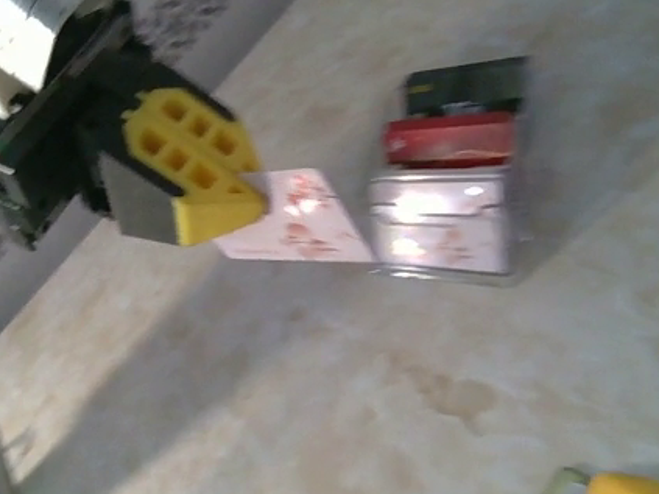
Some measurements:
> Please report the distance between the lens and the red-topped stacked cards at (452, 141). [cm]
38.8 cm.
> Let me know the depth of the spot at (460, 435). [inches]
Depth: 13.1 in.
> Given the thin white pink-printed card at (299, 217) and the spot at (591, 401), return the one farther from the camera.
The farther one is the spot at (591, 401).
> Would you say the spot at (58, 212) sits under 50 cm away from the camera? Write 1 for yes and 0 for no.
1
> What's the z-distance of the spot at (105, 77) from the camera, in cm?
23.6 cm.
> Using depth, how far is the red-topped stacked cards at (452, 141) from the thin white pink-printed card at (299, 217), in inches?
My estimate is 6.7 in.
